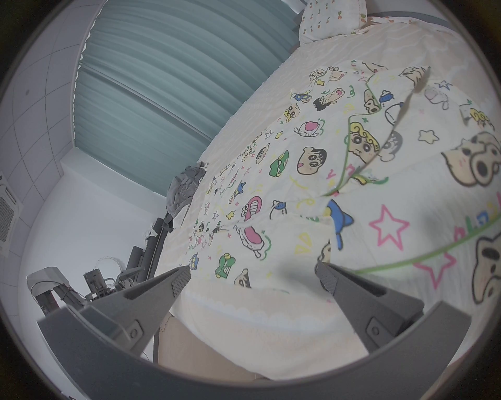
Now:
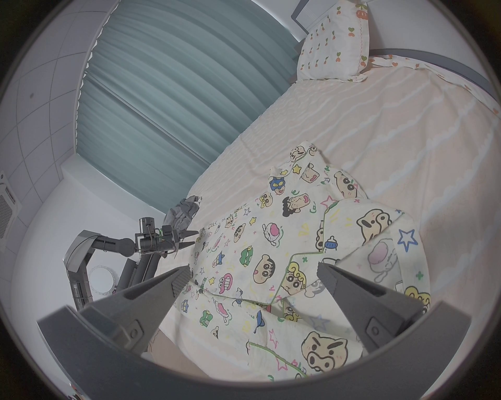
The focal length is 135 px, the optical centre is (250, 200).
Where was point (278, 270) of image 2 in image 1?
[333, 150]
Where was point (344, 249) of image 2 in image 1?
[402, 94]
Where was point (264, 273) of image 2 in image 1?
[312, 164]
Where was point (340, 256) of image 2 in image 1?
[402, 99]
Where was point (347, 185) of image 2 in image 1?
[376, 65]
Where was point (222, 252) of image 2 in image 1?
[242, 181]
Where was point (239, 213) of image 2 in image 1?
[259, 140]
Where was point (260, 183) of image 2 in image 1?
[278, 112]
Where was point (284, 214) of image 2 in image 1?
[319, 109]
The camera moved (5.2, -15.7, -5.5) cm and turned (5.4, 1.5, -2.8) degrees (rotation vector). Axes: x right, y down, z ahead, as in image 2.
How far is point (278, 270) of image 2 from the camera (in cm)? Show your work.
Same point in image 1: (333, 150)
Lens distortion: too large to triangulate
Depth by eye ~ 20.5 cm
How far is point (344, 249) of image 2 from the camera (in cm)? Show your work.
Same point in image 1: (402, 94)
Lens distortion: too large to triangulate
Depth by eye ~ 13.6 cm
